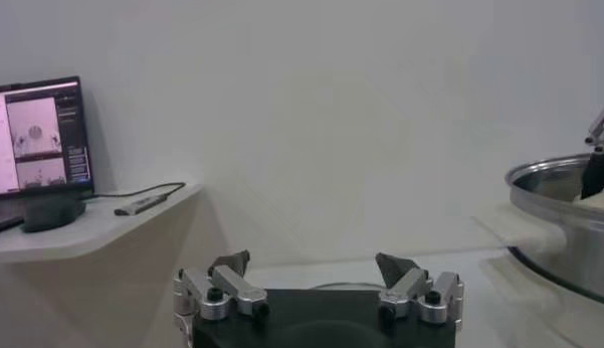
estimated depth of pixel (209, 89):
67.7 centimetres
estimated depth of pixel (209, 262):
74.5 centimetres
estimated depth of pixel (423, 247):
68.2 centimetres
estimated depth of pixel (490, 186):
65.0 centimetres
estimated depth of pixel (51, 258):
38.9 centimetres
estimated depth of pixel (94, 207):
57.5 centimetres
